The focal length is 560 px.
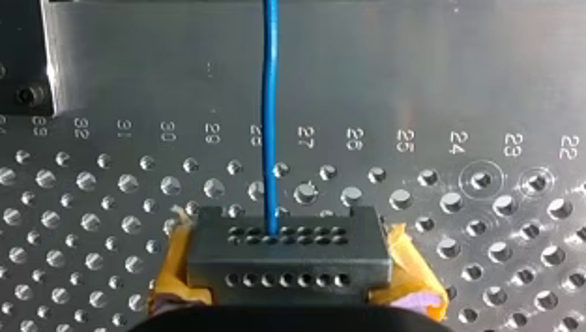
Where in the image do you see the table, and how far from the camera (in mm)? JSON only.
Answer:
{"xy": [534, 66], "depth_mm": 210}

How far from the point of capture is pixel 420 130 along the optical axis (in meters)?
0.22

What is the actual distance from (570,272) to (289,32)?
14.8cm

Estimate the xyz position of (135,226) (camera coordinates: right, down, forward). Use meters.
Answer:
(-0.072, 0.028, 0.257)

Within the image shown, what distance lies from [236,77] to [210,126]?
0.02m

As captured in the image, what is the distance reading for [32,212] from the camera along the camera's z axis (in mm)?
263

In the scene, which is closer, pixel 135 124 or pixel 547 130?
pixel 547 130

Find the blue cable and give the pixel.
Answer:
[268, 113]

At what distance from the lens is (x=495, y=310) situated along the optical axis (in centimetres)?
24.0

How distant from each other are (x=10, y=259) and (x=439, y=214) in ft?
0.67

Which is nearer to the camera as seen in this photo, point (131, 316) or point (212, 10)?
point (212, 10)

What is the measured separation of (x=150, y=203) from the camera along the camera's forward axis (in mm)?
254

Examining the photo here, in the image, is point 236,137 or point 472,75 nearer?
point 472,75

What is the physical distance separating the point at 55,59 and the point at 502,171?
0.19 meters

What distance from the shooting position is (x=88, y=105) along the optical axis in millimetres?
243

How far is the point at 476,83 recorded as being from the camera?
0.705 ft

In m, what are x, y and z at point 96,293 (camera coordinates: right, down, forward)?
(-0.095, 0.062, 0.272)

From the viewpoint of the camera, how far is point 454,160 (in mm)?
225

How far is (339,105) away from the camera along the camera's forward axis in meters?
0.23
